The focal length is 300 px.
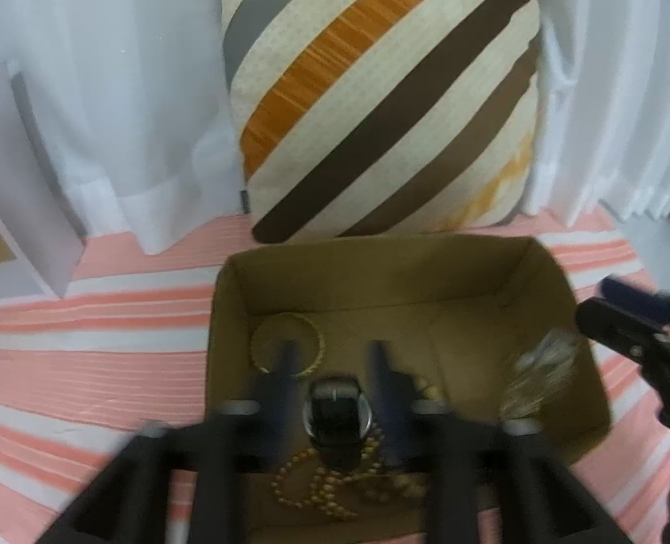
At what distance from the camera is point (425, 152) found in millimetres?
275

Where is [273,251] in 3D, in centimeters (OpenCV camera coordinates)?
(-4.4, -1.4, 21.3)

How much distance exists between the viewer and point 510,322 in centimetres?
28.4

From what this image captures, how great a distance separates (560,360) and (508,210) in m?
0.228

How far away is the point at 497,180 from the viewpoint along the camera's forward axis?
31.5 cm

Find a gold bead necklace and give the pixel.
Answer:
(329, 483)

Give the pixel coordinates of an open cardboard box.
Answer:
(581, 340)

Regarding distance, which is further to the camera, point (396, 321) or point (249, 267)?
point (396, 321)

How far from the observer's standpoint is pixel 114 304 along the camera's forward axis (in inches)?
11.15

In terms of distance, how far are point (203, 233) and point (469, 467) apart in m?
0.372

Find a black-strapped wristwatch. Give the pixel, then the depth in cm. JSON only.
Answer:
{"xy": [338, 414], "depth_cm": 9.0}

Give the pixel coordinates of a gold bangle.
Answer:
[287,342]

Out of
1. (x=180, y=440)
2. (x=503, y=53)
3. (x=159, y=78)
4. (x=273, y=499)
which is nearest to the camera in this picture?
(x=180, y=440)

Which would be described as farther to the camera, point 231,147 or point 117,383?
point 231,147

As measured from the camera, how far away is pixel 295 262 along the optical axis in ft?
0.739

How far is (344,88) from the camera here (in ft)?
0.755

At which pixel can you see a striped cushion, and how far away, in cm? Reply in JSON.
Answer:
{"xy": [384, 93], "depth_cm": 23.5}

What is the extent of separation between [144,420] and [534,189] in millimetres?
561

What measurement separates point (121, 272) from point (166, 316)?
0.104 m

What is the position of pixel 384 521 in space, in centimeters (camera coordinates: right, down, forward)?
(3.7, 18.5, 16.7)

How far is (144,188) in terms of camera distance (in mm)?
269

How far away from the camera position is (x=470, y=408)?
230 mm

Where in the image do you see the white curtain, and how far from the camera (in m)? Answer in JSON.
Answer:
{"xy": [113, 93], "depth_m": 0.193}
